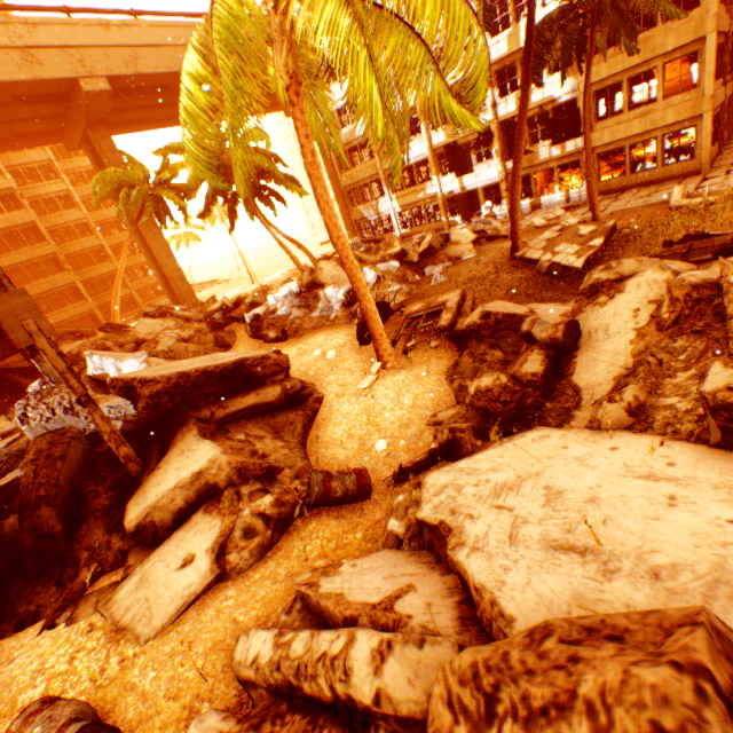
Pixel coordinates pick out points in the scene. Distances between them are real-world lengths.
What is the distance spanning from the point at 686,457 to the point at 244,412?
691cm

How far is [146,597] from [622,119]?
2682cm

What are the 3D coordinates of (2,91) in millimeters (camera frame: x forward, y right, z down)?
(21562, -21394, -16206)

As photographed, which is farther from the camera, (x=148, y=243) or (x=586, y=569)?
(x=148, y=243)

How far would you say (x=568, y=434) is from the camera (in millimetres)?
4637

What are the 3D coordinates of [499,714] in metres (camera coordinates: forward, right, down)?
(1.49, 0.54, 1.41)

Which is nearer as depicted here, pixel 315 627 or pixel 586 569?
pixel 586 569

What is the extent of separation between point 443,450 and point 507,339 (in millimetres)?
3085

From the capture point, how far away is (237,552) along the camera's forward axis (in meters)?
4.94

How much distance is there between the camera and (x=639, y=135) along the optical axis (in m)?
19.0

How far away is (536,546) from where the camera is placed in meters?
3.02

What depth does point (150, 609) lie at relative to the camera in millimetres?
4395

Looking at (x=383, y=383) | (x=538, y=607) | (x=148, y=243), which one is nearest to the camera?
(x=538, y=607)

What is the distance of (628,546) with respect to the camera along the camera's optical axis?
2736 millimetres

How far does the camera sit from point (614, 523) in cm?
299

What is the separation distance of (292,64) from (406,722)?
23.5ft

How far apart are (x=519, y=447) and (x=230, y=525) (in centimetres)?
411

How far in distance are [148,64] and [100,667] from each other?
34425 mm

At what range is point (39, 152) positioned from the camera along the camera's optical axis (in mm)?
38250

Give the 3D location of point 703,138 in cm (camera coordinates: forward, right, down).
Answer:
(1748, 1609, -1090)

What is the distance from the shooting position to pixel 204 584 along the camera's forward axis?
460cm

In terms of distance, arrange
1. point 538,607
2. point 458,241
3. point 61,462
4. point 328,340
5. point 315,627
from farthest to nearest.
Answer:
point 458,241 → point 328,340 → point 61,462 → point 315,627 → point 538,607

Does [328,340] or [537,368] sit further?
[328,340]
